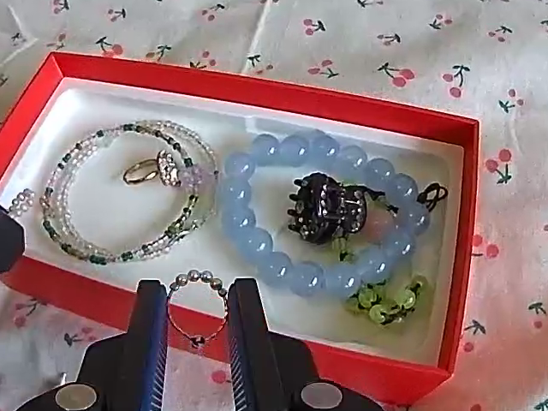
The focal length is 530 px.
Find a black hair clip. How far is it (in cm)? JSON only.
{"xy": [322, 206], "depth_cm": 16.8}
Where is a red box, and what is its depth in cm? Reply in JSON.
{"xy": [455, 245], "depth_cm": 15.8}
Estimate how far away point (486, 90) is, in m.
0.22
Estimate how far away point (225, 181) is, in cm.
19.1
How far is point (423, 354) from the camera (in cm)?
14.1
